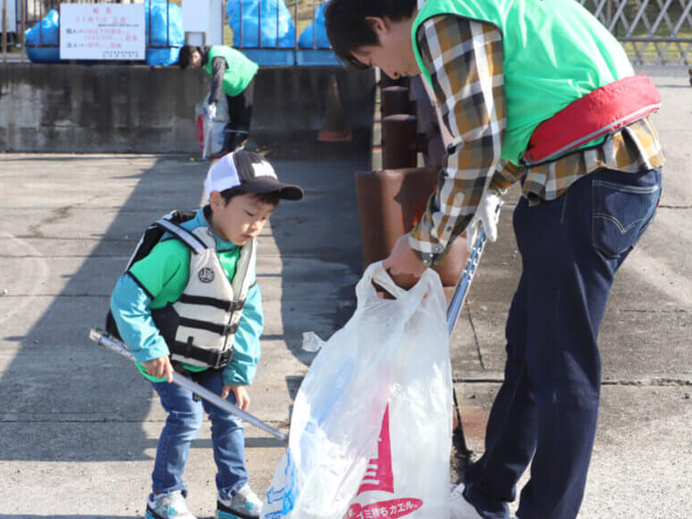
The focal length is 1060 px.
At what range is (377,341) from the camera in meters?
2.77

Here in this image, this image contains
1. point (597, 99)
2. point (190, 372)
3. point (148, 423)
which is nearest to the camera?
point (597, 99)

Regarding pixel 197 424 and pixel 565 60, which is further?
pixel 197 424

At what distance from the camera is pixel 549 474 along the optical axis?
8.76 ft

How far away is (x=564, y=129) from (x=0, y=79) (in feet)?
42.1

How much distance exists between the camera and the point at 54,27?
14886 millimetres

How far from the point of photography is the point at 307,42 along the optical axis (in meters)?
14.8

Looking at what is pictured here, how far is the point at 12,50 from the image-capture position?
1997cm

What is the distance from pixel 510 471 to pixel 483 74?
1.16 m

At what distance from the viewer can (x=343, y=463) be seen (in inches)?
105

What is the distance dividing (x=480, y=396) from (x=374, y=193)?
2.89ft

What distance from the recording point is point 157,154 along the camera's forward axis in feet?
45.5

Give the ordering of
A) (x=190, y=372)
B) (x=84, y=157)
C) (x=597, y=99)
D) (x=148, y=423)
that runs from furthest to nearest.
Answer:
(x=84, y=157), (x=148, y=423), (x=190, y=372), (x=597, y=99)

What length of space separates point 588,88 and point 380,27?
1.71 feet

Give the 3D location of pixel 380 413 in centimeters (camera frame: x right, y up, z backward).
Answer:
(9, -39, -271)

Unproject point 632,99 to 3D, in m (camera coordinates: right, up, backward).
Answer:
(0.67, 0.38, -2.49)

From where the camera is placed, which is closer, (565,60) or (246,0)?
(565,60)

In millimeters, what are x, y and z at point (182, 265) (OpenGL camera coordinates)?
(-458, -16, -2973)

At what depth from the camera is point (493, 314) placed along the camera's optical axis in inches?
203

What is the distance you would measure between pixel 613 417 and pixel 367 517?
1.46 m

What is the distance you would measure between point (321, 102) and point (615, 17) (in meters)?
4.12

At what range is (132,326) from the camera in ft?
9.41

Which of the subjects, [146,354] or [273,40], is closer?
[146,354]
